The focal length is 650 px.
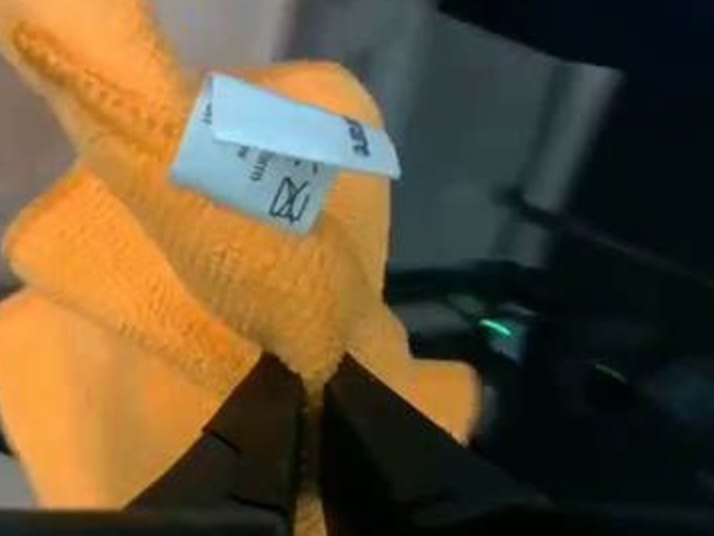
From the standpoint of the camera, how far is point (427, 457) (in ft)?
0.23

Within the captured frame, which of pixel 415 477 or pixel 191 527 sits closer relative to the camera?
pixel 191 527

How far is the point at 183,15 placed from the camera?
0.985ft

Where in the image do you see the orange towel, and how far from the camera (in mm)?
(275, 319), 99 mm

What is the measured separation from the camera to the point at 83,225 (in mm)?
114

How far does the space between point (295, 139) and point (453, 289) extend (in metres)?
0.43

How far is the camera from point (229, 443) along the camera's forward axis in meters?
0.07

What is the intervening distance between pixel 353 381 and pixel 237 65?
0.27 m

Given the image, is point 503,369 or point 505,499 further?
point 503,369

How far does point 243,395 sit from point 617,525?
5.4 cm

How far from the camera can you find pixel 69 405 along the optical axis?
0.12 m

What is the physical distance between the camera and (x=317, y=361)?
9.7cm

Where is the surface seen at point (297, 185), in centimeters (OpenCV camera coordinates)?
(-0.9, -1.2, 9.6)

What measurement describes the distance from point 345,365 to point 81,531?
0.219 ft

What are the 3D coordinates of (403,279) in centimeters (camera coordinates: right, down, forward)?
(3.1, 0.8, 48.4)

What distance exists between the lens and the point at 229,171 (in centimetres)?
9.2

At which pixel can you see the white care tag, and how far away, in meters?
(275, 151), 0.091 meters

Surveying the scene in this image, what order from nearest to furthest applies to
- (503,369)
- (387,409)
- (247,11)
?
1. (387,409)
2. (247,11)
3. (503,369)

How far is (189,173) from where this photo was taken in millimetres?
91
